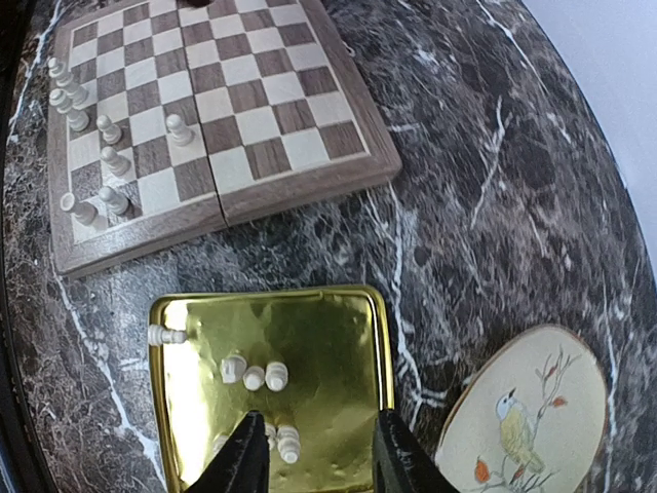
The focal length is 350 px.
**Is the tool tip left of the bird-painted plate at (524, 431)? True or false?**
true

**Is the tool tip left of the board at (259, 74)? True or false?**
false

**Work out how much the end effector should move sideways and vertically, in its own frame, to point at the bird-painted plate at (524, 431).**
18.2 centimetres to the right; 16.8 centimetres down

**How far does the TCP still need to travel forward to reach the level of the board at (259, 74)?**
approximately 24.7 centimetres

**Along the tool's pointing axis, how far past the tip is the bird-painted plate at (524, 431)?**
approximately 9.2 centimetres

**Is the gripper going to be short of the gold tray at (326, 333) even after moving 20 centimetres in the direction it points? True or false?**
false

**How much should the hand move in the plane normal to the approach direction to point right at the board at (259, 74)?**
5.2 centimetres to the left; 10.2 centimetres up

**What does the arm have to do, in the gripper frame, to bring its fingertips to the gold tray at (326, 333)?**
0.5 centimetres to the right; 8.1 centimetres down; 14.2 centimetres forward

